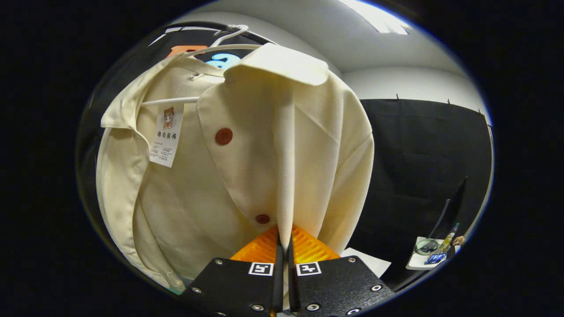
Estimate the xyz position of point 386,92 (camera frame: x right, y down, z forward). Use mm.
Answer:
(1605, -1225, 1490)

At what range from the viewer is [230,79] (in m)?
0.10

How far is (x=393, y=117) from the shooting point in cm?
100.2

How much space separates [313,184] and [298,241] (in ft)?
0.18

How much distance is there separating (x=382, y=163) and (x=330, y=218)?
3.989ft

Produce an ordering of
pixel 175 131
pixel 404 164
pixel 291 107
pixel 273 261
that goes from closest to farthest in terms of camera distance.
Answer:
pixel 273 261 < pixel 291 107 < pixel 175 131 < pixel 404 164

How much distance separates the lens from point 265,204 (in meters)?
0.12

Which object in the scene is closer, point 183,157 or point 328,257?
point 328,257

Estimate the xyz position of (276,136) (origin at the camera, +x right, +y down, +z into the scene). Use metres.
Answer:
(-0.005, -0.020, 0.096)

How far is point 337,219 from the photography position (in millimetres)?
126

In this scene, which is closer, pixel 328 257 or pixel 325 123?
pixel 328 257

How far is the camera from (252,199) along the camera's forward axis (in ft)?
0.40

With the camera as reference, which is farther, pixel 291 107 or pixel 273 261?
pixel 291 107

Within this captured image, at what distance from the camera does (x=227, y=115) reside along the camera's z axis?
0.11m

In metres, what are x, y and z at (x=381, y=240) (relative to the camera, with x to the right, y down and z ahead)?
(0.843, 0.761, 0.803)

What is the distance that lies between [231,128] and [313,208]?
104 mm

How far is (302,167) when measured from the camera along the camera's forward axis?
113 mm

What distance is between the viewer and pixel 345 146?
114 millimetres

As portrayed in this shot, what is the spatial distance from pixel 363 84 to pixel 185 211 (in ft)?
9.31

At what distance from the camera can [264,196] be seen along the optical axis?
121 millimetres

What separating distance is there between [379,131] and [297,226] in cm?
139.7

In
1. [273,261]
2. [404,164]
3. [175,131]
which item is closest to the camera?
[273,261]

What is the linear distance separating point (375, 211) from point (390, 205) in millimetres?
147
